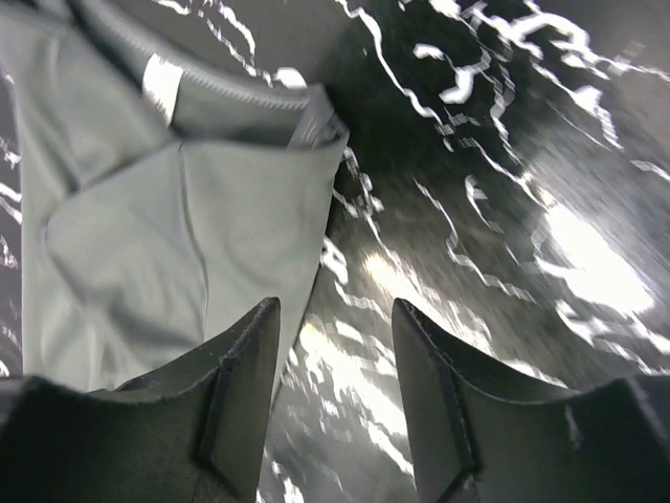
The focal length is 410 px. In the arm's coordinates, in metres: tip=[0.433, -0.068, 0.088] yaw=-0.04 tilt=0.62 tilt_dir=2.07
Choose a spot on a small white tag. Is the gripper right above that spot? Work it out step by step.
Small white tag: at (161, 79)
Going straight down, the gripper lands at: (386, 245)
Error right in the picture ~ -0.128 m
Error up in the picture ~ 0.086 m
Picture right, in the arm's axes = (cos(yaw), sin(yaw)) = (cos(-0.04), sin(-0.04)) = (0.999, -0.040)
Picture up, in the arm's axes = (-sin(yaw), cos(yaw)) = (0.040, 0.999)
Move = error right * picture right + error up * picture up = -0.128 * (0.999, -0.040) + 0.086 * (0.040, 0.999) = (-0.124, 0.091) m
New position = tip + move = (0.433, -0.068) + (-0.124, 0.091) = (0.309, 0.023) m
Distance to move = sqrt((-0.124)**2 + 0.091**2) = 0.154 m
Lined up (within 0.02 m)? 0.154 >= 0.02, so no
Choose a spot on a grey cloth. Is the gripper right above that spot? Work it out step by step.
Grey cloth: at (161, 227)
Going straight down, the gripper lands at: (386, 245)
Error right in the picture ~ -0.143 m
Error up in the picture ~ -0.001 m
Picture right, in the arm's axes = (cos(yaw), sin(yaw)) = (cos(-0.04), sin(-0.04)) = (0.999, -0.040)
Picture up, in the arm's axes = (-sin(yaw), cos(yaw)) = (0.040, 0.999)
Move = error right * picture right + error up * picture up = -0.143 * (0.999, -0.040) + (-0.001) * (0.040, 0.999) = (-0.143, 0.005) m
New position = tip + move = (0.433, -0.068) + (-0.143, 0.005) = (0.290, -0.063) m
Distance to move = sqrt((-0.143)**2 + 0.005**2) = 0.143 m
Lined up (within 0.02 m)? 0.143 >= 0.02, so no
